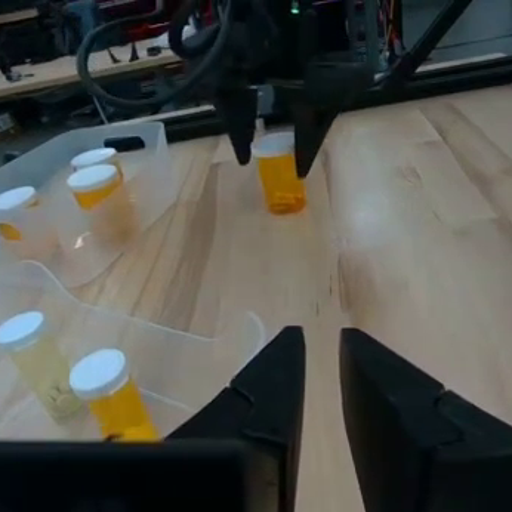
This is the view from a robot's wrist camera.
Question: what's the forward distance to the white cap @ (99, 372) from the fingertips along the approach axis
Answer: Looks like 0.094 m.

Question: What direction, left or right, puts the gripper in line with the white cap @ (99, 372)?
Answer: Going by the photo, left.

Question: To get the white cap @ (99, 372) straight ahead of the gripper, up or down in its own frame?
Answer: Go down.

